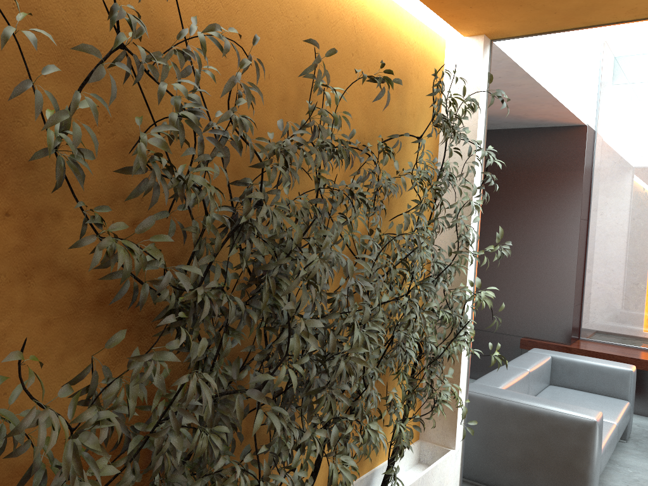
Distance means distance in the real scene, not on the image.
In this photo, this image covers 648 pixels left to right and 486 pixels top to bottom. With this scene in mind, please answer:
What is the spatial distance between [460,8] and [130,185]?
2.18 meters

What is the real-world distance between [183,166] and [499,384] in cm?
321

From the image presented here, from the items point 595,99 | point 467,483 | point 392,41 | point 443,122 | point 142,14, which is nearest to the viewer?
point 142,14

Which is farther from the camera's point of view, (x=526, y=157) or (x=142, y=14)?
(x=526, y=157)

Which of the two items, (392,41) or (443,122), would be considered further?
(392,41)

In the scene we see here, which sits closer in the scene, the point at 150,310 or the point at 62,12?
the point at 62,12

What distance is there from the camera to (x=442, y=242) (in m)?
3.60

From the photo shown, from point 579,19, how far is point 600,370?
10.7 feet

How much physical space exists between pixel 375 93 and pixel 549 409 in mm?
2347

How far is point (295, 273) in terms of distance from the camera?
1876 mm

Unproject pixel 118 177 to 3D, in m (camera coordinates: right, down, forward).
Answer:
(-0.64, -0.20, 1.73)

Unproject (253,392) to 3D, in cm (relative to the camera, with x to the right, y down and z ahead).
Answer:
(-20, 42, 156)

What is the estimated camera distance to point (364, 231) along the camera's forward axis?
9.64 feet

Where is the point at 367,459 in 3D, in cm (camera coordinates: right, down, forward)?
(24, 121, 314)

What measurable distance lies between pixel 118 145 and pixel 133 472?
3.09 ft

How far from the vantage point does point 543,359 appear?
201 inches

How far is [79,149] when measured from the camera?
149 centimetres

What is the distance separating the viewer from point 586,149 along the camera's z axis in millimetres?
6092

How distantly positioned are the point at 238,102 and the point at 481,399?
10.0 feet

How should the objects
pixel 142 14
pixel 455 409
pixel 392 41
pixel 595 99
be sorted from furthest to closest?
pixel 595 99 → pixel 455 409 → pixel 392 41 → pixel 142 14

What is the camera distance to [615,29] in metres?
5.49

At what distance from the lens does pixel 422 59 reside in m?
3.34

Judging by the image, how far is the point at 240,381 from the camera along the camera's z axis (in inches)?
88.5
